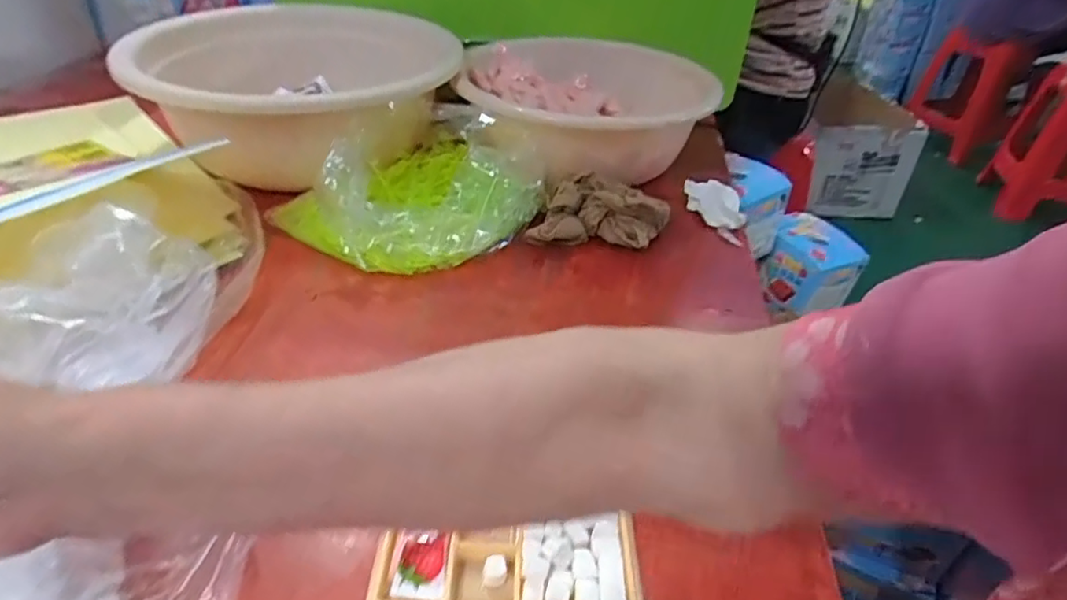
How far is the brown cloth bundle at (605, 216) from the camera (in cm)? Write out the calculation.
Endpoints: (545, 207), (670, 215)
Real size ≈ 11.8 cm
Size in the image = √((670 − 545)² + (215 − 207)²) = 125 px
Focal length ≈ 630 px
Depth = focal length × real size ÷ size in the image = 630 × 11.8 ÷ 125 = 59.5 cm
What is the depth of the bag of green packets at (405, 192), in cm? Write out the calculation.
Endpoints: (308, 246), (531, 155)
Real size ≈ 22.2 cm
Size in the image = √((531 − 308)² + (246 − 155)²) = 241 px
Depth = focal length × real size ÷ size in the image = 630 × 22.2 ÷ 241 = 58.0 cm
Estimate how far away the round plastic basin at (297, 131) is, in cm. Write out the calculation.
Endpoints: (105, 61), (461, 61)
Real size ≈ 37.6 cm
Size in the image = 461 − 105 = 356 px
Depth = focal length × real size ÷ size in the image = 630 × 37.6 ÷ 356 = 66.5 cm
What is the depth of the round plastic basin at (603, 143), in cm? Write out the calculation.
Endpoints: (451, 82), (719, 106)
Real size ≈ 30.5 cm
Size in the image = √((719 − 451)² + (106 − 82)²) = 269 px
Depth = focal length × real size ÷ size in the image = 630 × 30.5 ÷ 269 = 71.4 cm
